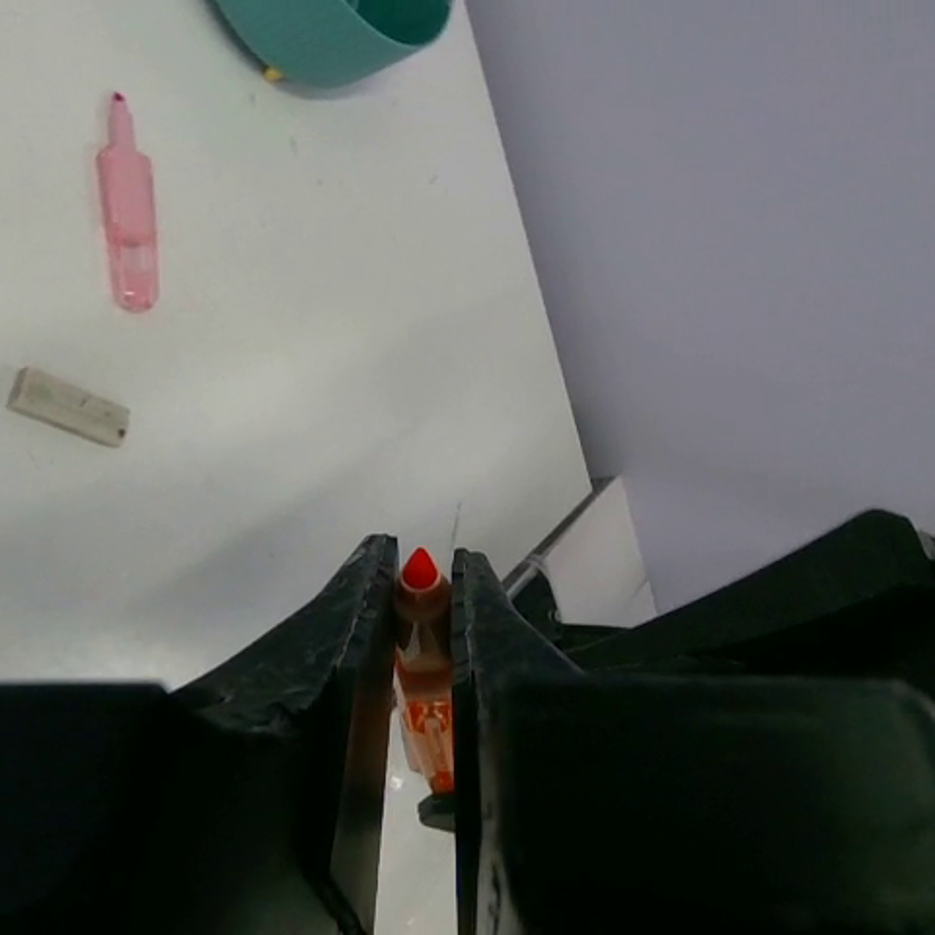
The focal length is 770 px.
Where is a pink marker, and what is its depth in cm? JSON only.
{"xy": [125, 170], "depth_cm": 39.7}
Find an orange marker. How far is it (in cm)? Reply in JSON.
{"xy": [423, 593], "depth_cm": 12.9}
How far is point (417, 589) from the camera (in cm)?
12.9
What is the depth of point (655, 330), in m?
0.75
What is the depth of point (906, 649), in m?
0.16
